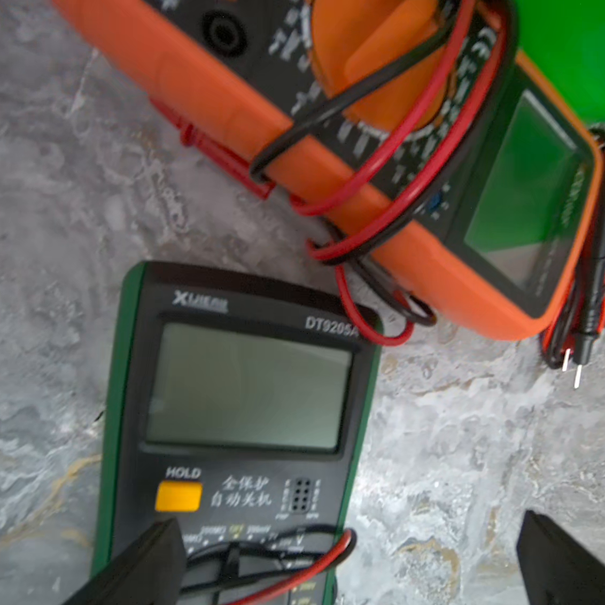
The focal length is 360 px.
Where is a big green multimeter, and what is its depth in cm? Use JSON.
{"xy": [243, 364], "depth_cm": 11.7}
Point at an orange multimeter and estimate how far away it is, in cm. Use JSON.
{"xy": [240, 63], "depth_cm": 8.2}
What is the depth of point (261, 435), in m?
0.12
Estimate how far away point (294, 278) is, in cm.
14.4
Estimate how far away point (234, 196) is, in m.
0.13
